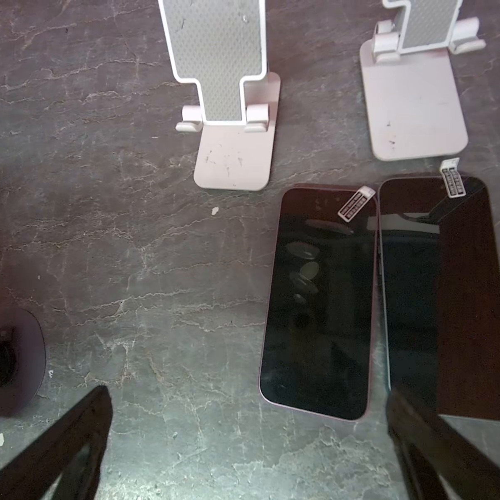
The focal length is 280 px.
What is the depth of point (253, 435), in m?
0.190
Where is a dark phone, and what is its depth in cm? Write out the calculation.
Location: (317, 344)
Endpoints: (269, 299), (372, 305)
Apparent size = √((372 - 269)² + (305 - 299)²) = 103 px
Physical size ≈ 7.0 cm
Depth = focal length · physical size / apparent size = 280 · 7.0 / 103 = 19.0 cm
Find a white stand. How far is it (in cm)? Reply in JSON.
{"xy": [417, 123], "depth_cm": 21.8}
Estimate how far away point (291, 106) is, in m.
0.254
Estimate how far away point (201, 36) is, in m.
0.178
